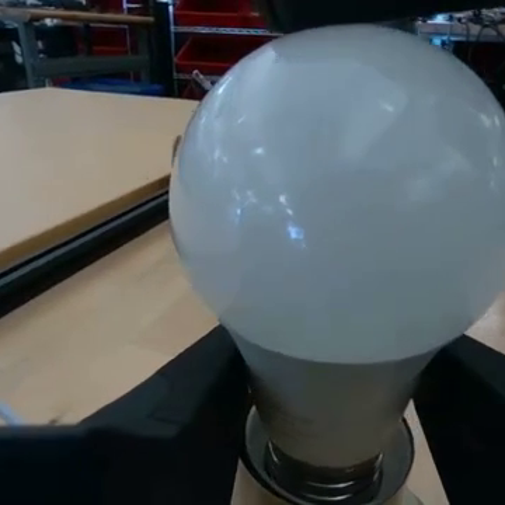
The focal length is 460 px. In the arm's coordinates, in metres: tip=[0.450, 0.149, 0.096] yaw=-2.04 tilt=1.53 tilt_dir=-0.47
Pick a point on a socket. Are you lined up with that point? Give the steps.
Socket: pixel (324, 470)
Spot straight below the gripper: below the image
Offset right in the image ≈ -0.002 m
Offset up in the image ≈ -0.023 m (measured parallel to the ground, though from here the point appears above the landing spot)
Image right, in the arm's axes = (cos(yaw), sin(yaw)) = (cos(-2.04), sin(-2.04)) = (-0.452, -0.892)
Image up, in the arm's axes = (-sin(yaw), cos(yaw)) = (0.892, -0.452)
Move = offset right × image right + offset up × image up = -0.002 × (-0.452, -0.892) + (-0.023) × (0.892, -0.452) = (-0.020, 0.012) m
New position = tip + move = (0.450, 0.149) + (-0.020, 0.012) = (0.430, 0.161) m
Distance to move = √((-0.020)² + 0.012²) = 0.023 m
Lined up (within 0.02 m)? 0.023 ≥ 0.02, so no
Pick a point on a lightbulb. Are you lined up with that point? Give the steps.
Lightbulb: pixel (348, 197)
Spot straight below the gripper: below the image
Offset right in the image ≈ -0.005 m
Offset up in the image ≈ -0.039 m (measured parallel to the ground, though from here the point appears above the landing spot)
Image right, in the arm's axes = (cos(yaw), sin(yaw)) = (cos(-2.04), sin(-2.04)) = (-0.452, -0.892)
Image up, in the arm's axes = (-sin(yaw), cos(yaw)) = (0.892, -0.452)
Move = offset right × image right + offset up × image up = -0.005 × (-0.452, -0.892) + (-0.039) × (0.892, -0.452) = (-0.033, 0.022) m
New position = tip + move = (0.450, 0.149) + (-0.033, 0.022) = (0.417, 0.171) m
Distance to move = √((-0.033)² + 0.022²) = 0.040 m
Lined up (within 0.02 m)? 0.040 ≥ 0.02, so no
